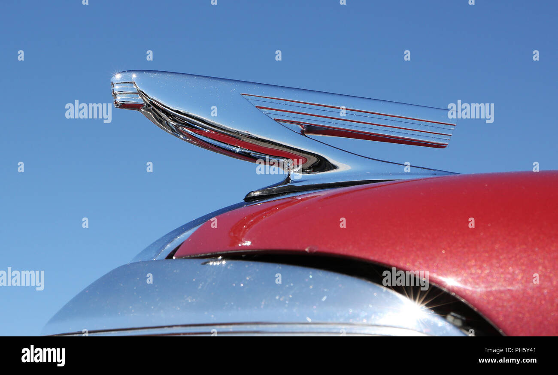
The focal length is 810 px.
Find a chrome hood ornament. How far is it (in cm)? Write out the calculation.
Pixel: (284, 126)
Edges: (113, 95), (446, 146)
Apparent size = sqrt((446 - 113)^2 + (146 - 95)^2) = 337 px
True size: about 22.0 cm
Depth = focal length * true size / apparent size = 810 * 22.0 / 337 = 52.9 cm
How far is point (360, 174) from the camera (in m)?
0.536
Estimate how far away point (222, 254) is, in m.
0.423
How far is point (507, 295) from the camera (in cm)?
36.0
